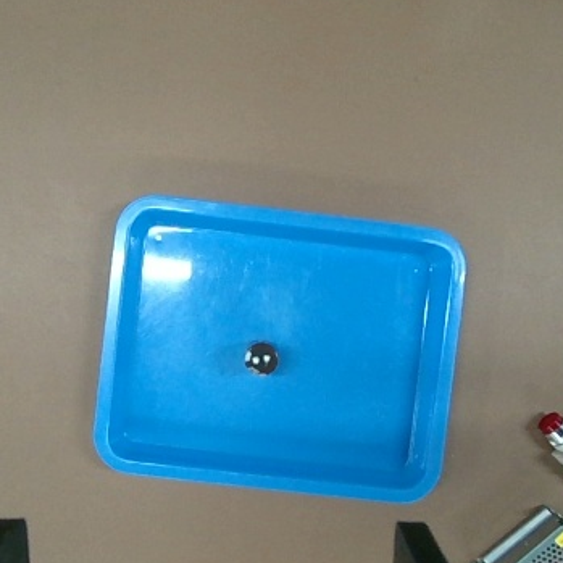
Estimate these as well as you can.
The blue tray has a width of 33.2 cm.
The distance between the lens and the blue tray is 62.2 cm.
